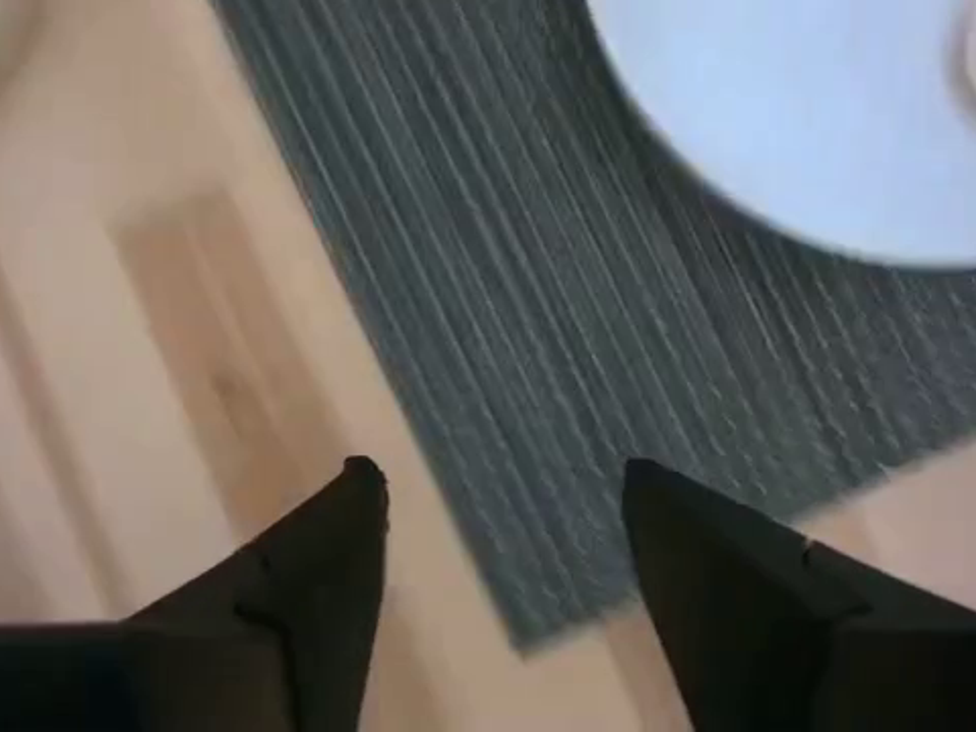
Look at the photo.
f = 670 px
is the gripper right of the white plate at (806, 98)
A. No
B. Yes
A
For pointing straight at the white plate at (806, 98), is the needed shift up or down in the camera frame?
A. up
B. down
A
how much further forward from the gripper tips to the white plate at (806, 98)
A. 256mm
B. 377mm
C. 118mm
D. 174mm
C
